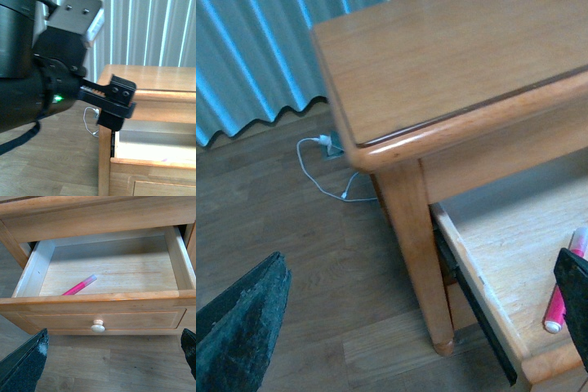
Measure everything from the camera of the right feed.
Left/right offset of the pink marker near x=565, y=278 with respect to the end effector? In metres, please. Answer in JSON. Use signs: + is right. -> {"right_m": 0.044}
